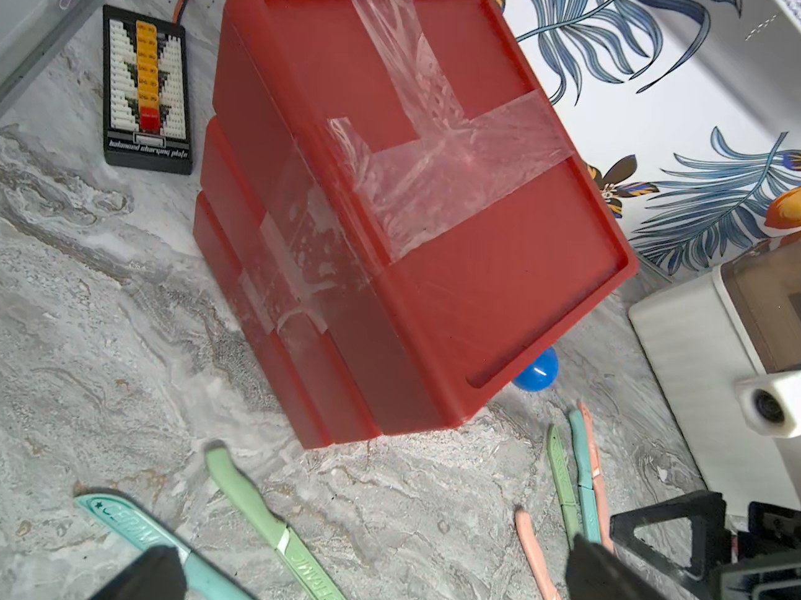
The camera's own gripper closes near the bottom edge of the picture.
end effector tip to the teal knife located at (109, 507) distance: 27.4cm
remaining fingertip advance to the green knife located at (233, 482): 17.5cm
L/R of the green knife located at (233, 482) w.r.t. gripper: left
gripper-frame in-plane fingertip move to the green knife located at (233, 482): 11.2cm left / 15.0cm down
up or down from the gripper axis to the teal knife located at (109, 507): down
